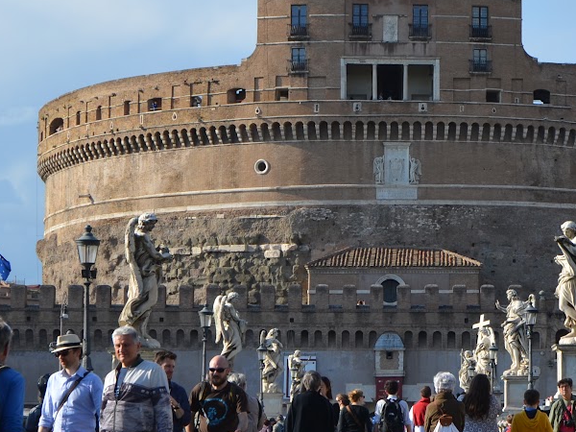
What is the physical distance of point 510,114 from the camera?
7552 cm

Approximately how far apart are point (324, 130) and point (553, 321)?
42.3 ft

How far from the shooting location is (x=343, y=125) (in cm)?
7541

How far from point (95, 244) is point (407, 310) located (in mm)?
46722

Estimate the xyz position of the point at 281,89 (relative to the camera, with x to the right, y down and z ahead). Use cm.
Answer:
(-26, -537, 7650)

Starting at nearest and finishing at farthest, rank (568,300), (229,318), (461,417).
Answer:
(461,417), (568,300), (229,318)

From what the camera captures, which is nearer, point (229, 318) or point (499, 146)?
point (229, 318)

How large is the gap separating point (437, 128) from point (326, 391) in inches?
2312

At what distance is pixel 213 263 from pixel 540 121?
49.9 feet

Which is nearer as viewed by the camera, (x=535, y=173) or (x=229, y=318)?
(x=229, y=318)

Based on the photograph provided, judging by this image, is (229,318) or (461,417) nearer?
(461,417)

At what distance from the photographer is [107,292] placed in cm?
7035

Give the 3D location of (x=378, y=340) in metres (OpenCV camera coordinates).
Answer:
(3.54, 4.85, 69.94)

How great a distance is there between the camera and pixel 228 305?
118ft

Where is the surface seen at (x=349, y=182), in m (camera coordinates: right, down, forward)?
(2.61, -1.40, 75.75)

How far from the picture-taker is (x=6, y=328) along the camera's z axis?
738 centimetres

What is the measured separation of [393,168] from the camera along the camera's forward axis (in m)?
75.8

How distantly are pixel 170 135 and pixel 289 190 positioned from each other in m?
6.15

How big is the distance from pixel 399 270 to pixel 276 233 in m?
6.70

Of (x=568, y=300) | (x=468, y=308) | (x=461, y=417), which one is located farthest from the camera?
(x=468, y=308)

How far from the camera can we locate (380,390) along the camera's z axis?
68.7 metres

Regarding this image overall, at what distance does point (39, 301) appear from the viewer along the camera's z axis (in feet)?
236

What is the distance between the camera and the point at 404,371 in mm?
69621
